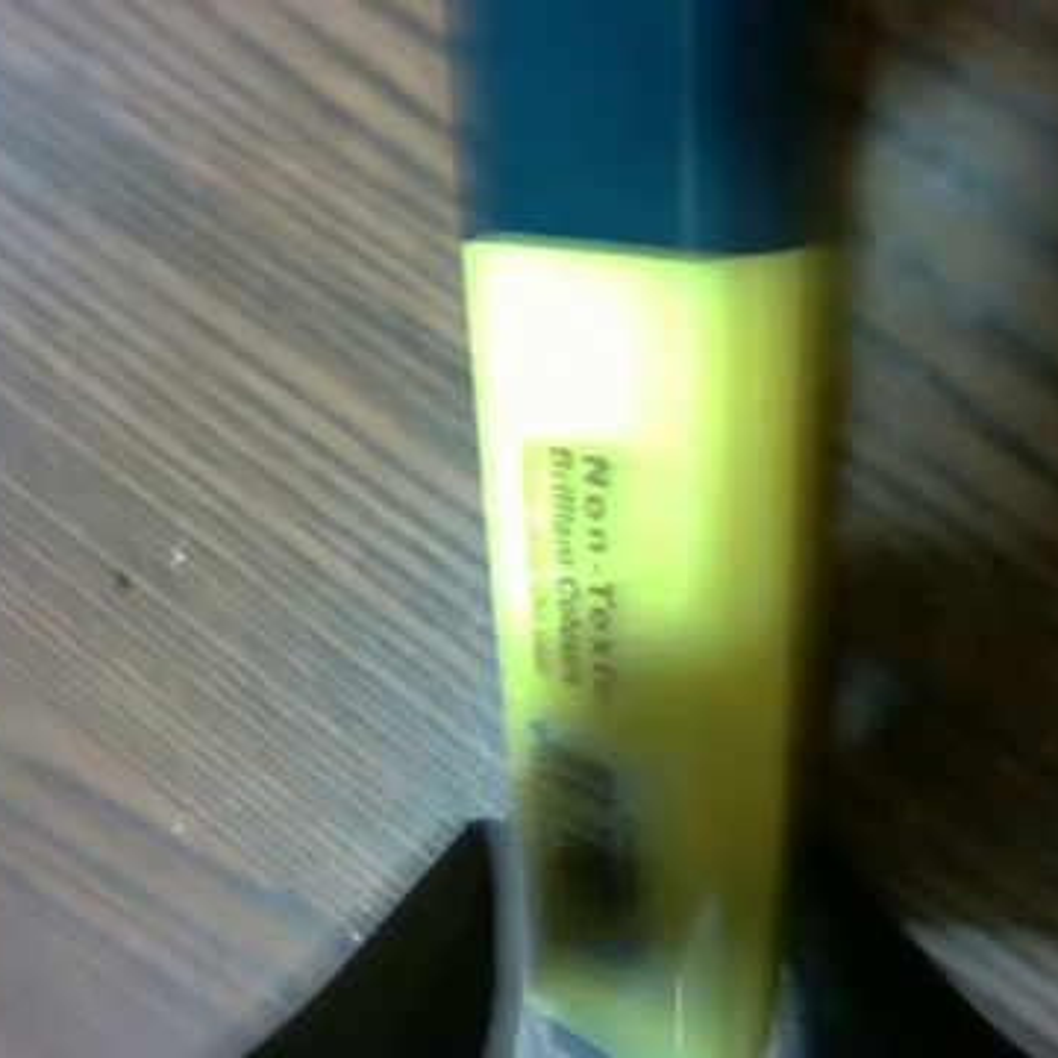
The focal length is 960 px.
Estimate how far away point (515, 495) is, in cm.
7.4
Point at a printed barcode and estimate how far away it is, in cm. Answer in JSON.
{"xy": [583, 809], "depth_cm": 8.0}
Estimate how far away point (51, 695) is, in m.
0.142
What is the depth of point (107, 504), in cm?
11.8
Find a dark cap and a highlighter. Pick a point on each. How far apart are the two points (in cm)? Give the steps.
Dark cap: at (639, 121), depth ≈ 6.3 cm
Highlighter: at (650, 592), depth ≈ 7.2 cm
Offset in the image plane ≈ 3.2 cm
Depth offset = 7.2 − 6.3 = 0.9 cm
Distance = √(offset in the image plane² + depth offset²) = √(3.2² + 0.9²) = 3.3 cm
